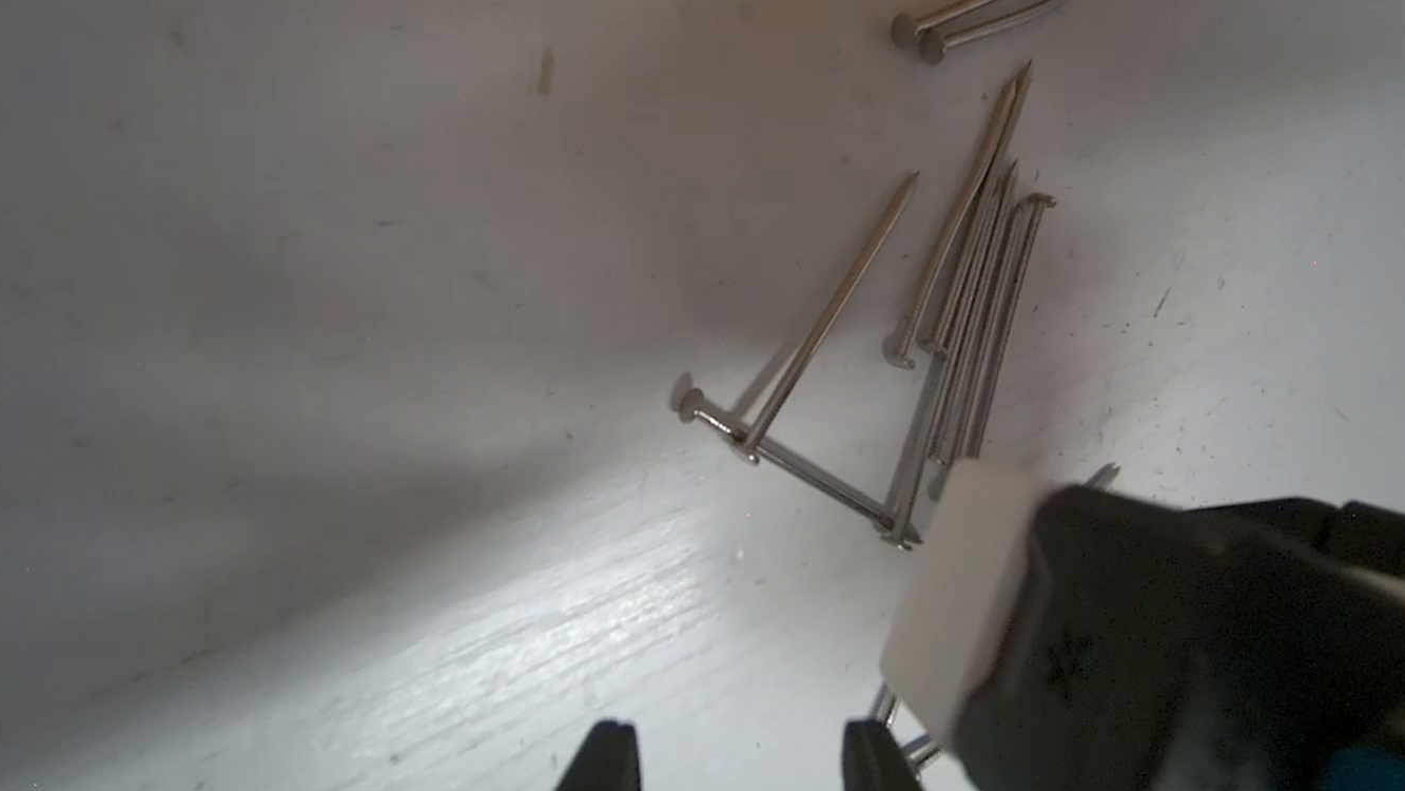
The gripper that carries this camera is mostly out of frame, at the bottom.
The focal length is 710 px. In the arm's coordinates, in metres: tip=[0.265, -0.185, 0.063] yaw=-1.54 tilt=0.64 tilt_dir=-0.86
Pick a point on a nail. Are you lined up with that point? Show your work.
Nail: at (1003, 110)
Going straight down, the gripper lands at: (621, 605)
Error right in the picture ≈ 0.099 m
Error up in the picture ≈ 0.098 m
Picture right, in the arm's axes = (cos(yaw), sin(yaw)) = (cos(-1.54), sin(-1.54)) = (0.031, -1.000)
Picture up, in the arm's axes = (-sin(yaw), cos(yaw)) = (1.000, 0.031)
Move = error right × picture right + error up × picture up = 0.099 × (0.031, -1.000) + 0.098 × (1.000, 0.031) = (0.101, -0.096) m
Target = tip + move = (0.265, -0.185) + (0.101, -0.096) = (0.366, -0.281) m
Length of the move = √(0.101² + (-0.096)²) = 0.139 m
Lined up (within 0.02 m)? 0.139 ≥ 0.02, so no
